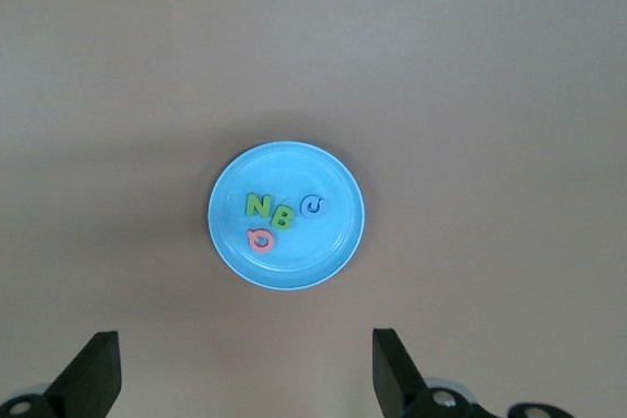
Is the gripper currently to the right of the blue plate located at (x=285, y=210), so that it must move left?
nope
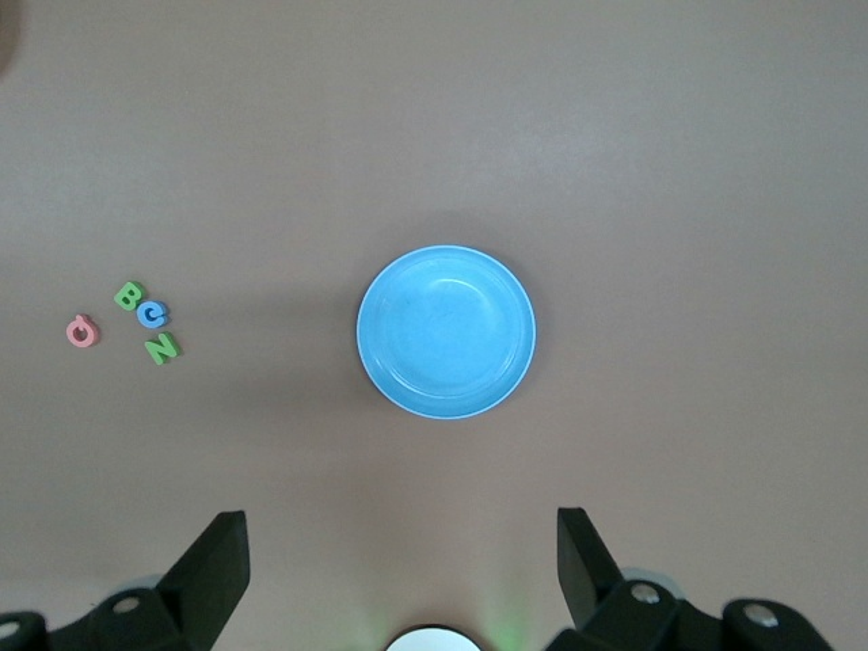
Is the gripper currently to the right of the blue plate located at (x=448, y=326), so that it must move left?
nope
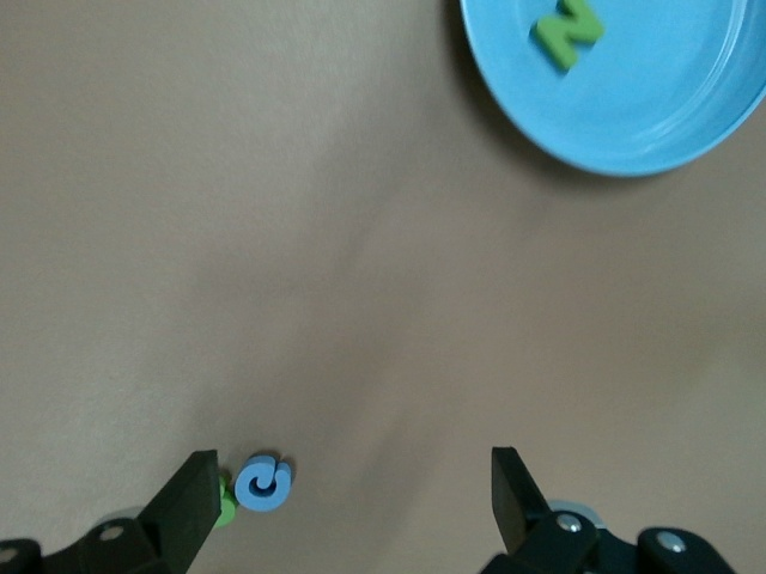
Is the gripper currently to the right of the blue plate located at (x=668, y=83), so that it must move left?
nope
